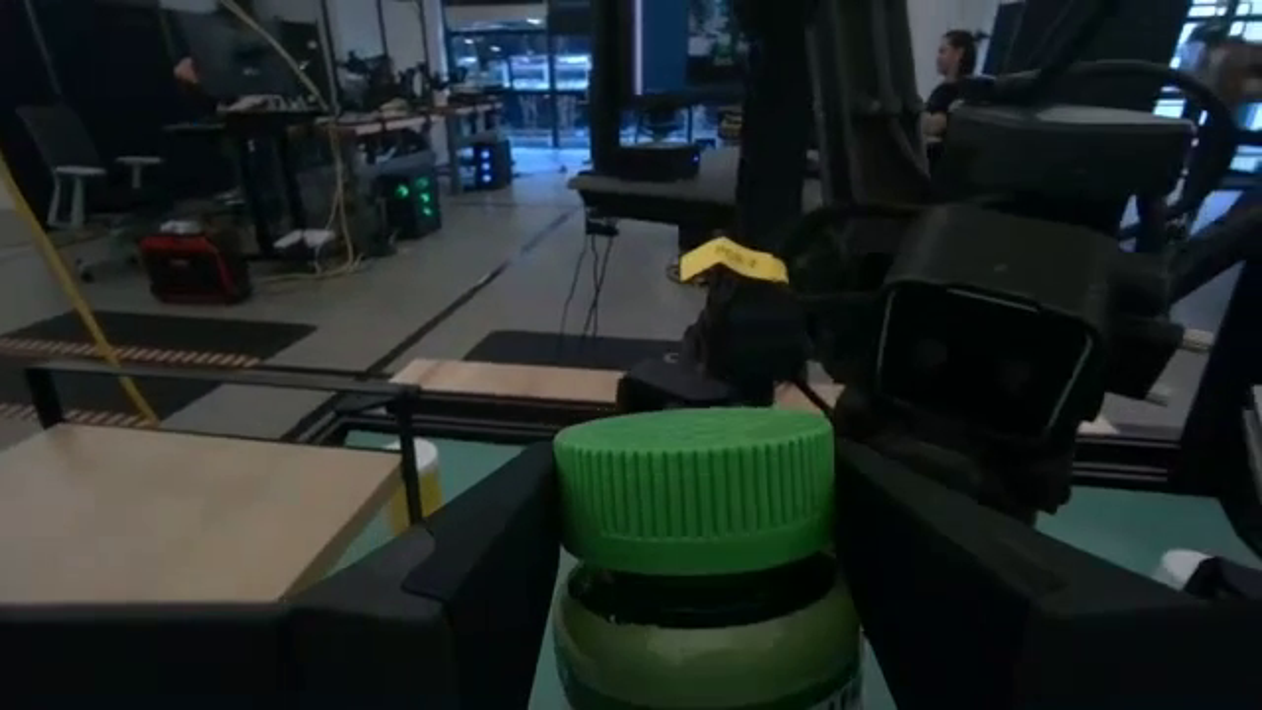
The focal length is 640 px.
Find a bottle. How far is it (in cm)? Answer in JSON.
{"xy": [706, 622], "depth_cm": 8.4}
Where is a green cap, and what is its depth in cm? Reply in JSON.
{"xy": [695, 484], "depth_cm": 8.4}
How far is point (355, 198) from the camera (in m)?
3.984
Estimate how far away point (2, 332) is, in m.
2.871
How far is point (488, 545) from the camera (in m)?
0.070
